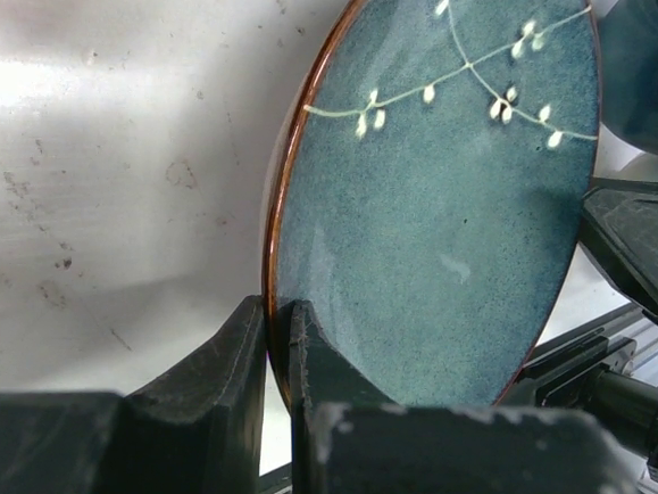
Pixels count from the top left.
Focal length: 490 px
Prompt: How big is the depth gap between the teal plate at (442, 200) and the surface at (228, 106)? Don't use digits.
Response: Four centimetres

Prompt: How far away from the viewer does the surface at (483, 250) sit? Don't use digits.
Response: Twenty-four centimetres

Prompt: Tell me how far into the scene the surface at (334, 378) sits, measured from the camera. Don't use digits.
Response: Eight centimetres

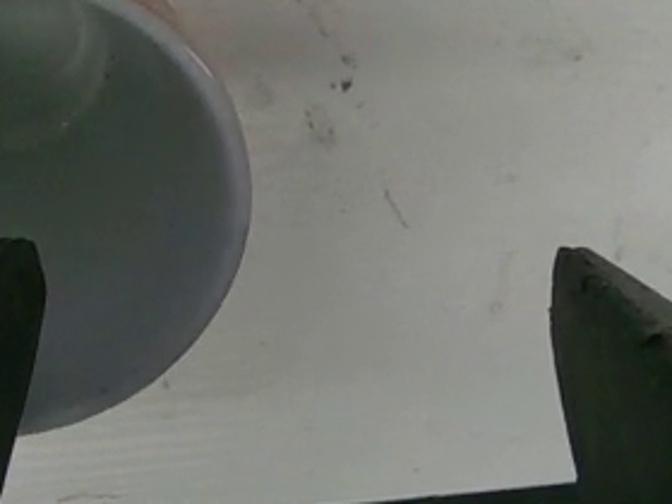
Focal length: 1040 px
Prompt: How big is the depth gap between the surface at (404, 380) and the surface at (190, 236)? Don't use digits.
Response: Twelve centimetres

Prompt: How far away from the viewer does the surface at (354, 133) sit? Don't use digits.
Response: Twenty-four centimetres

Prompt: Tell me how far into the scene the surface at (654, 315) sits, measured from the camera. Don't use digits.
Response: Eleven centimetres

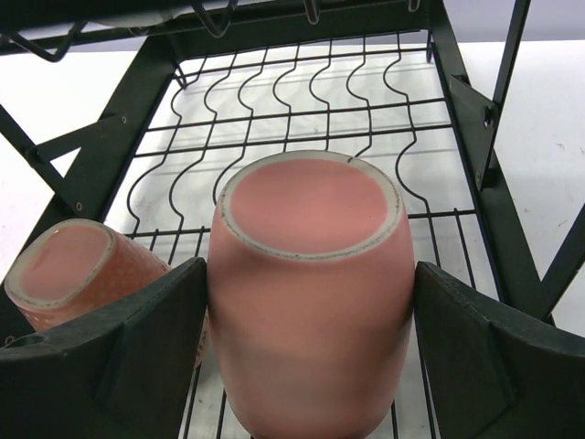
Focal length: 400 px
Prompt: How big is the depth gap between the surface at (80, 266) and the pink mug at (310, 274)? Don't use digits.
Response: Six centimetres

Prompt: How far away from the viewer does the dotted pinkish-orange mug at (63, 264) sit? Don't use digits.
Response: Seventeen centimetres

Prompt: Tell me how far into the scene the surface at (289, 226) sits, measured from the camera. Don't use digits.
Response: Eleven centimetres

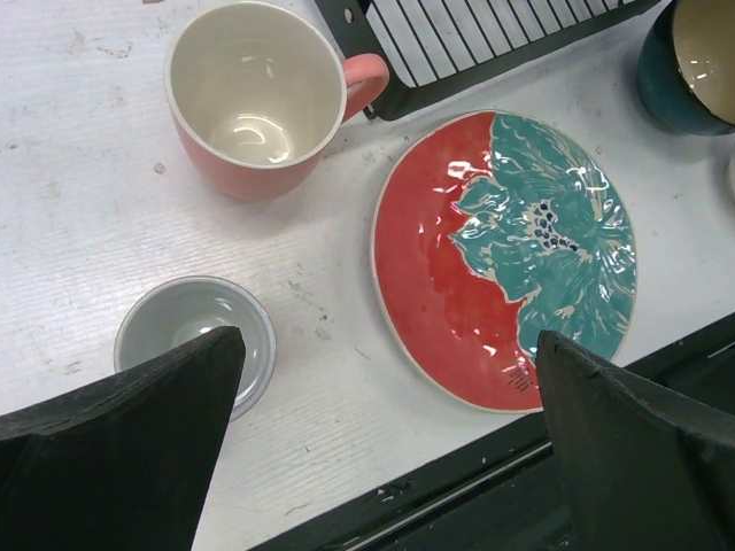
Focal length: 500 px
Prompt: How big is the depth gap between the small white mug at (176, 316) and the surface at (61, 486)? Don't use digits.
Response: Seventeen centimetres

Prompt: How far away from the viewer does the pink mug at (255, 96) sit? Don't use digits.
Response: Thirty-one centimetres

Prompt: Tell me how far into the scene the red-orange plate at (501, 258) sits, measured from the camera. Don't use digits.
Response: Thirty-six centimetres

